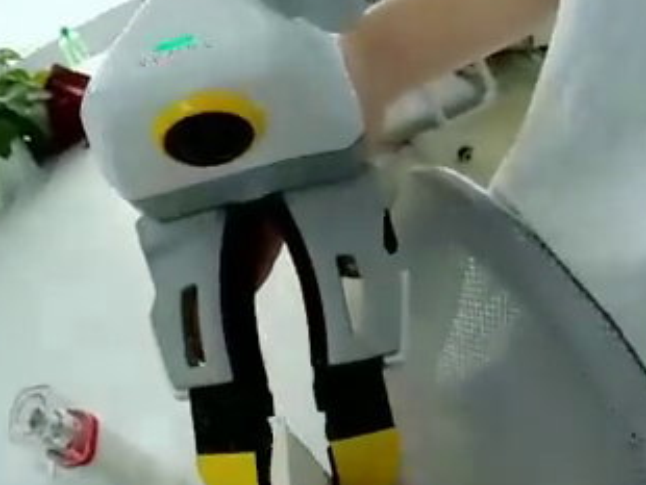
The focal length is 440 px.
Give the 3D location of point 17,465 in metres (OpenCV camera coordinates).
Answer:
(-0.338, 0.235, 0.355)

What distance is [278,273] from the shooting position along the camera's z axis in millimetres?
467

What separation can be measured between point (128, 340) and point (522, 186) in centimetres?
42.0

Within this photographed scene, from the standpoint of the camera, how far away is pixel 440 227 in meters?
0.244

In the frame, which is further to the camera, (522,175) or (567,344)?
(522,175)

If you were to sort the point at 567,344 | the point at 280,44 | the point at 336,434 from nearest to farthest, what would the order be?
the point at 280,44, the point at 336,434, the point at 567,344

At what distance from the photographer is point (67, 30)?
1187 mm

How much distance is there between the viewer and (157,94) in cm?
9.1

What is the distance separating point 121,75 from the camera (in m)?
0.089

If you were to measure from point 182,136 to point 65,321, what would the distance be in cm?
50.7

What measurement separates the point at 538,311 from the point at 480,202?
63mm

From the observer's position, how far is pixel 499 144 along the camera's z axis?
1747mm

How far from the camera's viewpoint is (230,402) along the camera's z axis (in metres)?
0.131

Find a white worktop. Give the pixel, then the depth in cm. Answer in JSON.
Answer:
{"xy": [3, 338], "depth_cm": 50.4}

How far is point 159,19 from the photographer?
0.095 m

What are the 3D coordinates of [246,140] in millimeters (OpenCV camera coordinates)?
(-19, -26, 109)

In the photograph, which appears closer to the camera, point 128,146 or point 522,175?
point 128,146

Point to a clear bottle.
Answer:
(90, 448)
